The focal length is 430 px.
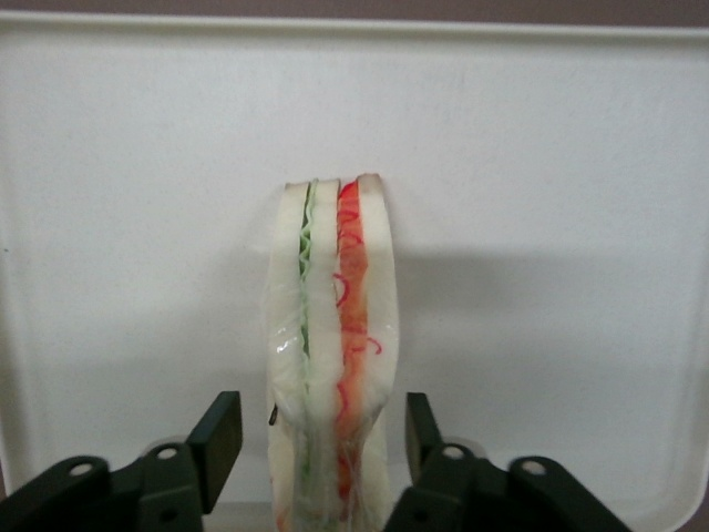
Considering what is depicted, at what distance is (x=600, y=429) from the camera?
0.240 metres

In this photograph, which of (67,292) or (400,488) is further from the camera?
(400,488)

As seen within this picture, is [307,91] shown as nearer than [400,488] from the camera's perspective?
Yes

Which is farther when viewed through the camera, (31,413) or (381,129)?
(31,413)

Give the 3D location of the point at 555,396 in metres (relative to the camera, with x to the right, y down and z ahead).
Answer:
(0.109, 0.068, 0.235)

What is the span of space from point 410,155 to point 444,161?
17 mm

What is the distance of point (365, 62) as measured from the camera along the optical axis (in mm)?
199

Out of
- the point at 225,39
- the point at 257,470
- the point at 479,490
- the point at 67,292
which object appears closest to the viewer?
the point at 479,490

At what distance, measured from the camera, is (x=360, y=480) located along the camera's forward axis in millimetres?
154

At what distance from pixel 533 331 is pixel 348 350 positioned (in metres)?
0.125

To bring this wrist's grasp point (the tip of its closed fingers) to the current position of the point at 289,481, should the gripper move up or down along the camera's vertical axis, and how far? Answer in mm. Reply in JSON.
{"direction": "down", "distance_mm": 24}

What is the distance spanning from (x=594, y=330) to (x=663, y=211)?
0.070m

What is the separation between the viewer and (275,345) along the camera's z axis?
15.1cm

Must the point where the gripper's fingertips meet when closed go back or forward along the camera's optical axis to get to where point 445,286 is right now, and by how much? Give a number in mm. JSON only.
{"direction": "forward", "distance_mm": 58}

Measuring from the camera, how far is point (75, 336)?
22.2cm

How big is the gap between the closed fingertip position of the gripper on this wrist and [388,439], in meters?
0.091

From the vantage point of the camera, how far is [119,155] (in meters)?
0.204

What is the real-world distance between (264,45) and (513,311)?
179mm

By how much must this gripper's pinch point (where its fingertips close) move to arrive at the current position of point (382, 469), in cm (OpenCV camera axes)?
(2.2, 2.5, 0.3)

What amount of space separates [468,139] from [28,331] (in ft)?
0.798

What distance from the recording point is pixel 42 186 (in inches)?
8.13

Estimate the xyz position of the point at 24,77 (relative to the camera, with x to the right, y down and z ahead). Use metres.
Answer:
(-0.152, -0.089, 0.196)

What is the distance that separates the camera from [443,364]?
0.230 m

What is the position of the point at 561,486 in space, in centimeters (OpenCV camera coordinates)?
(4.7, 4.9, 9.8)

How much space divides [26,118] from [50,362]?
0.401 feet

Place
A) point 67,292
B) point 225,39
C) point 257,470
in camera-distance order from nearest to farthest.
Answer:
1. point 225,39
2. point 67,292
3. point 257,470

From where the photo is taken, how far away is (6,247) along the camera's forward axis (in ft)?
0.694
